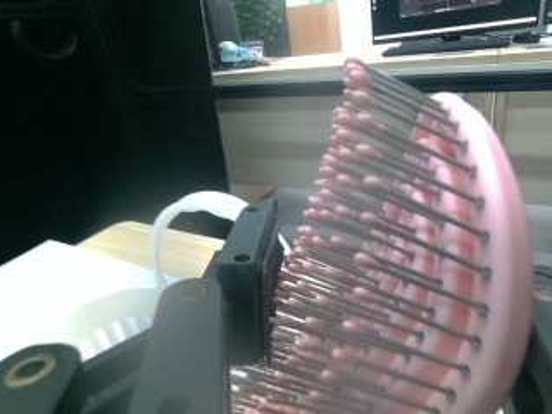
[INFO] deeper object, the surface at (x=301, y=40) vs the surface at (x=509, y=99): The surface at (x=301, y=40)
[INFO] the surface at (x=38, y=273) depth estimate: 0.439 m
[INFO] closer to camera (the surface at (x=359, y=171) vs the surface at (x=200, y=37)): The surface at (x=359, y=171)
[INFO] measured depth of the surface at (x=42, y=226): 1.344 m
